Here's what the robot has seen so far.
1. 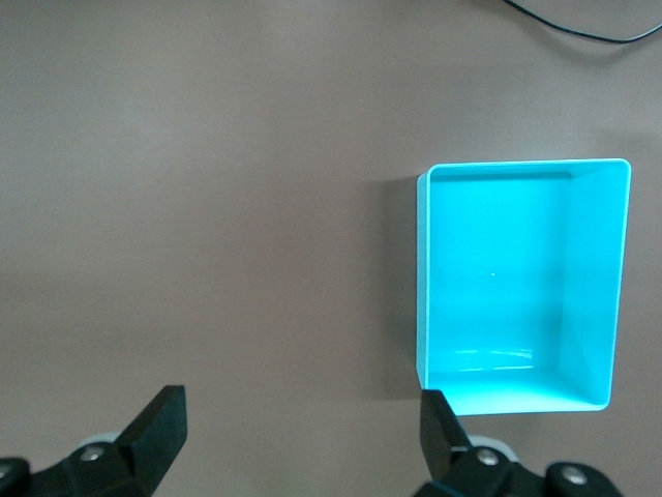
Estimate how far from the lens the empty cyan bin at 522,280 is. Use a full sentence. Looking through the camera, the empty cyan bin at 522,280 is about 58.8cm away.
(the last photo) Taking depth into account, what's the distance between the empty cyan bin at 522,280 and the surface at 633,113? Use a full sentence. The straight-line distance between the empty cyan bin at 522,280 and the surface at 633,113 is 27.4cm.
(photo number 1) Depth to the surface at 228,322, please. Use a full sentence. The range from the camera to the surface at 228,322 is 59.9cm.
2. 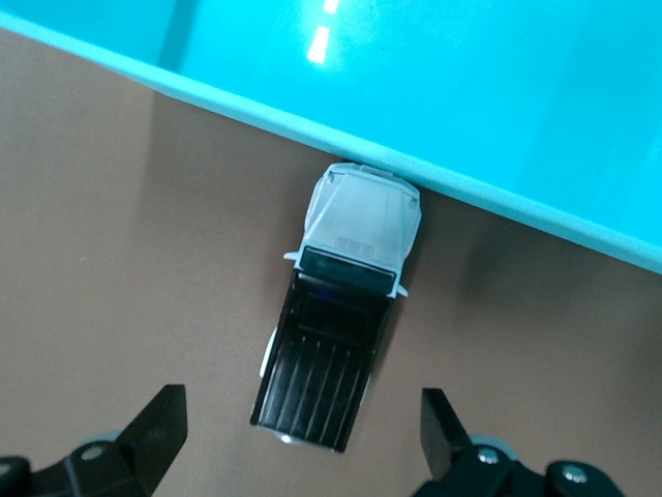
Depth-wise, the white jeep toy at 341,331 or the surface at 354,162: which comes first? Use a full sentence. Depth-wise, of the white jeep toy at 341,331 and the surface at 354,162, the nearer is the white jeep toy at 341,331.
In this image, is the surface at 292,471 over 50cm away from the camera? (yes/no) No.
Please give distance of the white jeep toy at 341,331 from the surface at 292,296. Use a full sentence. The segment joining the white jeep toy at 341,331 and the surface at 292,296 has a length of 2.6cm.
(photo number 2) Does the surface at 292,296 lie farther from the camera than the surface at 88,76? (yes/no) No.
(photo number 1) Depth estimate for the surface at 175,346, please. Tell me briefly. The surface at 175,346 appears at a camera distance of 60.5cm.
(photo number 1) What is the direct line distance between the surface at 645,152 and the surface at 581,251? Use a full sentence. The direct distance between the surface at 645,152 and the surface at 581,251 works out to 16.6cm.
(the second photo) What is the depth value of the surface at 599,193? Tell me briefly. From the lens, the surface at 599,193 is about 20.0cm away.
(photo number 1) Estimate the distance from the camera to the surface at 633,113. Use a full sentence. Relative to the camera, the surface at 633,113 sits at a depth of 55.0cm.
